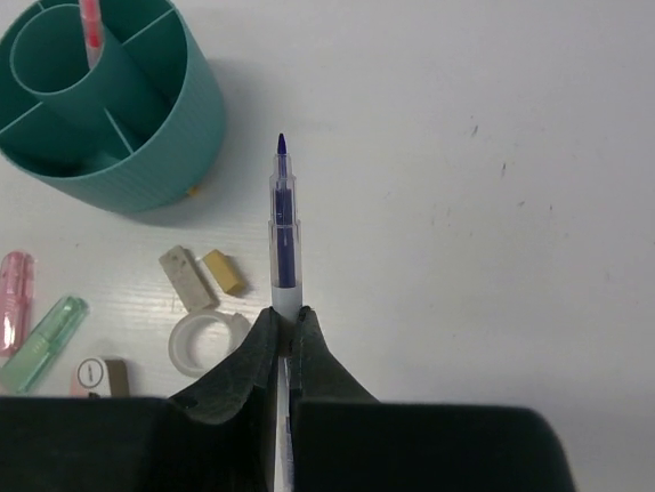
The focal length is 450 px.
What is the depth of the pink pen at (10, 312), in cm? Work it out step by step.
True size ≈ 8.5 cm
Endpoints: (4, 356), (20, 251)
Apparent size = √((20 − 4)² + (356 − 251)²) = 106 px
Depth = focal length × true size / apparent size = 450 × 8.5 / 106 = 36.1 cm
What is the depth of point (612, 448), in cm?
28.3
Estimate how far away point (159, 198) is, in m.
0.325
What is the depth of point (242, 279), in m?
0.342
